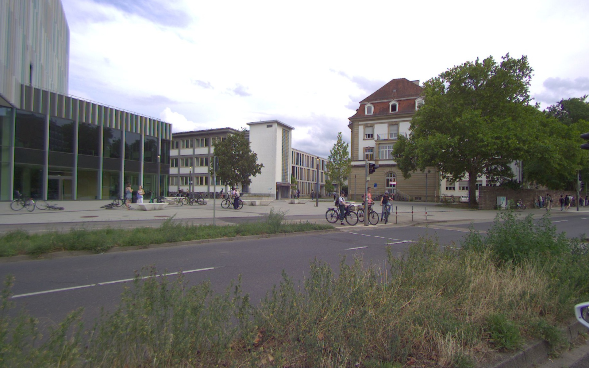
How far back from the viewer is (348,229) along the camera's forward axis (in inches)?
504

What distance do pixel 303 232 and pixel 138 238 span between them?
18.6 ft

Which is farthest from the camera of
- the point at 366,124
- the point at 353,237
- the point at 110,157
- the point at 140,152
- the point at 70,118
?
the point at 366,124

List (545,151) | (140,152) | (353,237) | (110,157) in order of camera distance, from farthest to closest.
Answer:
(140,152) → (110,157) → (545,151) → (353,237)

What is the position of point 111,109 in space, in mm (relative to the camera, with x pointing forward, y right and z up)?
(34005, -20858, 8276)

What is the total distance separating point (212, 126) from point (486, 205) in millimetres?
40452

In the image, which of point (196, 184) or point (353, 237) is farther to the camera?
point (196, 184)

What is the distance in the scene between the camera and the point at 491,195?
3167 centimetres

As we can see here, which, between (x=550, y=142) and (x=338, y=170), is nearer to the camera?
(x=550, y=142)

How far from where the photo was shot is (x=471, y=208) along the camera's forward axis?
28.1m

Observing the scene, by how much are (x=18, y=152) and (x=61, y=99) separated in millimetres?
6181

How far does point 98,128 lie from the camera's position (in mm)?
32766

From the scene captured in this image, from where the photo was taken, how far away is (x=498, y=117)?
108 ft

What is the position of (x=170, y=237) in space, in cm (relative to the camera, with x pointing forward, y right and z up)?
(918, -383, -149)

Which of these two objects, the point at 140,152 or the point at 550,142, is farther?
the point at 140,152

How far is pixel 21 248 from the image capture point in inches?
283

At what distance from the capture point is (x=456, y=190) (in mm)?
60468

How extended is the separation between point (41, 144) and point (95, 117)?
5767 millimetres

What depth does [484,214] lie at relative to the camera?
2292 cm

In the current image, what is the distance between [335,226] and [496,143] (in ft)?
77.4

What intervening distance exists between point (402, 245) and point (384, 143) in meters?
46.1

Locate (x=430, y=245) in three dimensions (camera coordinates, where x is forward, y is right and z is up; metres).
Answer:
(8.71, 3.86, -1.65)

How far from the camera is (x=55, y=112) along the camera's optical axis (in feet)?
95.2
